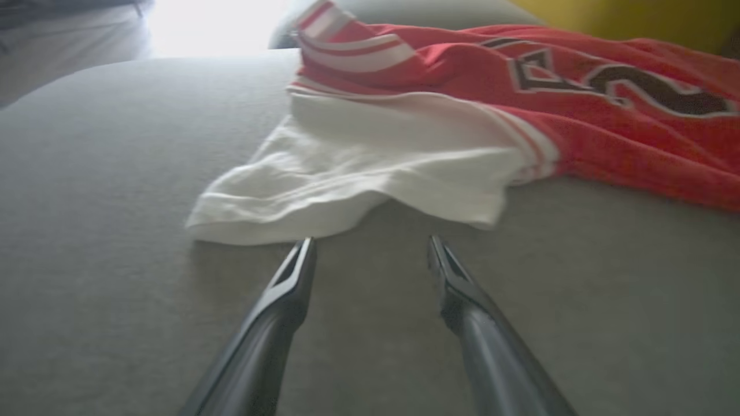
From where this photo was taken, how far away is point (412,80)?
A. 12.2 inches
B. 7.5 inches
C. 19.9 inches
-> B. 7.5 inches
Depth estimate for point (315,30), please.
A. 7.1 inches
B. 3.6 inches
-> A. 7.1 inches
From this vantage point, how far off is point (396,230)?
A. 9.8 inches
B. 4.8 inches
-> B. 4.8 inches
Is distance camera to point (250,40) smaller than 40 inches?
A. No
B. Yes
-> A. No
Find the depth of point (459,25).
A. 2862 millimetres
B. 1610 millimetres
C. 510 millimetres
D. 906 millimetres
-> C. 510 millimetres
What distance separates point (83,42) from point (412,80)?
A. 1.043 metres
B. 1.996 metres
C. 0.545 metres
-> B. 1.996 metres
